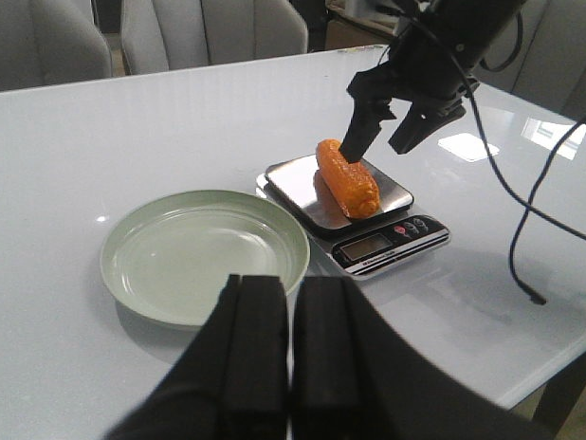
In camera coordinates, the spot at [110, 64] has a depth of 100.5 centimetres.
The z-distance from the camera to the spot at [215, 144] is 68.3 centimetres.
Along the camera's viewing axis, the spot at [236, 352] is 8.4 centimetres out.
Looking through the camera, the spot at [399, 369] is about 7.6 centimetres away.
